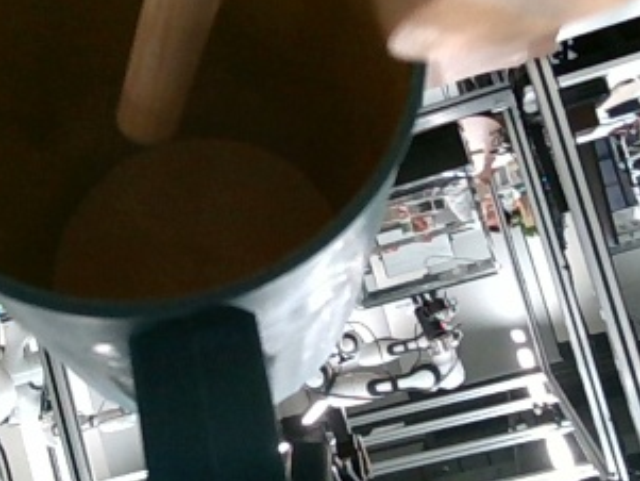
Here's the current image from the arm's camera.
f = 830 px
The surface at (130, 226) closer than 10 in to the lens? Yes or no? yes
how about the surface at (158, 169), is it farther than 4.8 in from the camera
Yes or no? yes
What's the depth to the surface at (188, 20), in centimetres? ~11.0 cm
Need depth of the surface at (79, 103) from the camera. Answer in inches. ~6.6 in
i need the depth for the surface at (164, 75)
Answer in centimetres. ~11.9 cm
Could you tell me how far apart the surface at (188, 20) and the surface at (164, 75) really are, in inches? ~0.5 in
